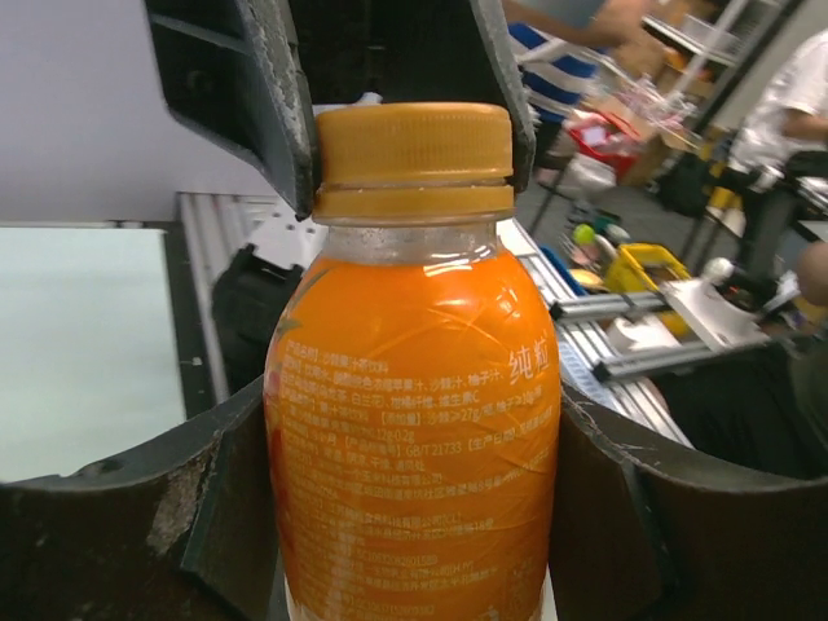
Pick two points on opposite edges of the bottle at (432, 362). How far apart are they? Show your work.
True size ~ 5.8 cm
Opposite edges: (267, 362), (558, 362)
Apparent size = 558 - 267 = 291 px
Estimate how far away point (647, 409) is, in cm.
71.7
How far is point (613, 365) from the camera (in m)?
0.72
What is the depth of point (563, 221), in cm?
274.8
